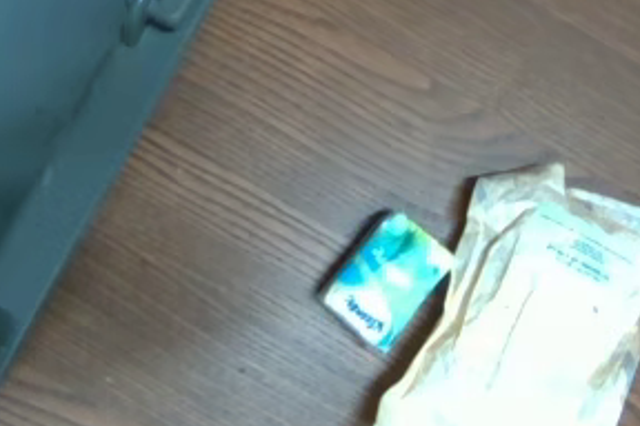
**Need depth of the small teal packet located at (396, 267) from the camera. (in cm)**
Estimated at 44.0 centimeters.

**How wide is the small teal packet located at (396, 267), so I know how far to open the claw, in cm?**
Best guess: 5.0 centimeters.

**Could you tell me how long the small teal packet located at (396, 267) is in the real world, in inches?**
close to 2.9 inches

